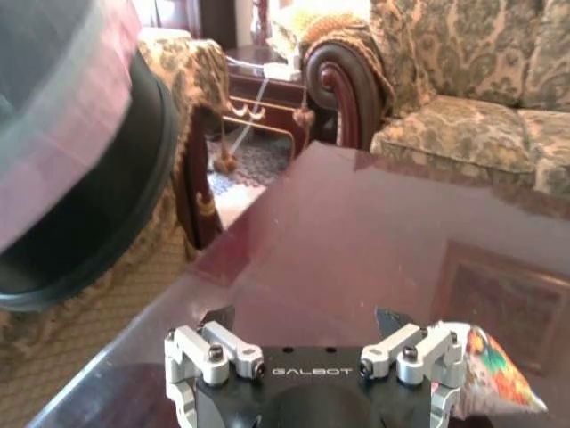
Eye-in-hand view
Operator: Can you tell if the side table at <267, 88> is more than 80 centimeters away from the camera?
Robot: yes
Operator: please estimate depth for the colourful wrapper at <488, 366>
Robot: ~26.2 centimeters
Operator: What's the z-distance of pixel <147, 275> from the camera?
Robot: ~84.8 centimeters
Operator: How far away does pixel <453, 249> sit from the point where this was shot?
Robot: ~46.7 centimeters
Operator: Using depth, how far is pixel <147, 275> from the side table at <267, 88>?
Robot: ~84.8 centimeters
